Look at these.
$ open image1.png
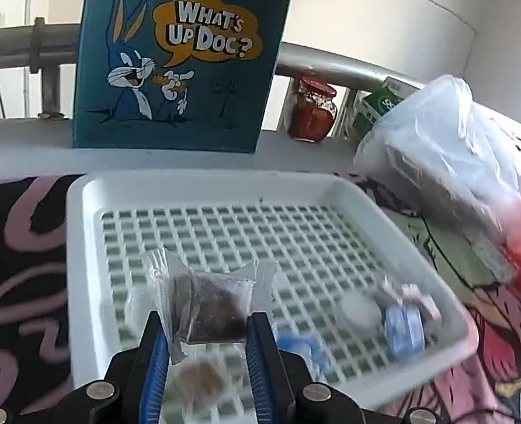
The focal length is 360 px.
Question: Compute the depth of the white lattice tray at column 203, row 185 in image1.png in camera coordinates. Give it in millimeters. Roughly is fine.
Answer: 346 millimetres

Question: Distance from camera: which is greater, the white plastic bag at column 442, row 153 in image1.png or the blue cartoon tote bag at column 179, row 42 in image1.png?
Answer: the white plastic bag

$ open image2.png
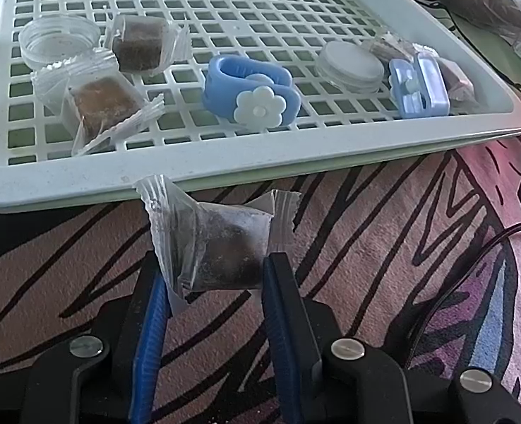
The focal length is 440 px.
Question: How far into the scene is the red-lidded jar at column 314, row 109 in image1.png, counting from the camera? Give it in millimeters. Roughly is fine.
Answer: 571 millimetres

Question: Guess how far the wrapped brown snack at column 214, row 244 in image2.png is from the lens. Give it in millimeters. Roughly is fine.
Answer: 117 millimetres

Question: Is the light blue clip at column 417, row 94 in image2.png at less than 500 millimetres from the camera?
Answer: yes

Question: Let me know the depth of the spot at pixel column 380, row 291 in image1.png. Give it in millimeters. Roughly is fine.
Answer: 288 millimetres

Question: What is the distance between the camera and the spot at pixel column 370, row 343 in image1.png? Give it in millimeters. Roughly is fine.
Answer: 261 millimetres

